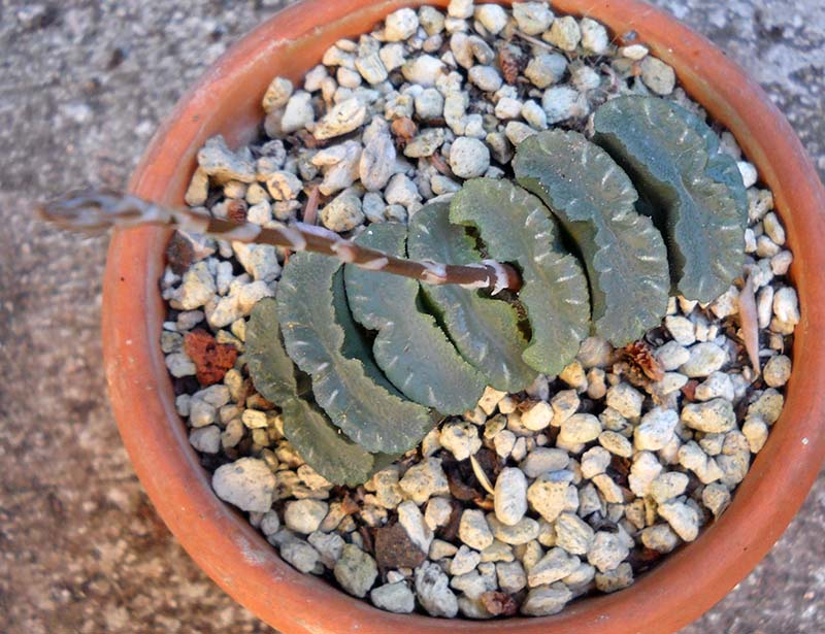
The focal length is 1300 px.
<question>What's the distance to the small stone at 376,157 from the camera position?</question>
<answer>0.201 metres</answer>
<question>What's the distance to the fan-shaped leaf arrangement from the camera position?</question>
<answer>0.183 metres</answer>
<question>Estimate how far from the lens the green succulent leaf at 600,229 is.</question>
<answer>0.178 metres</answer>
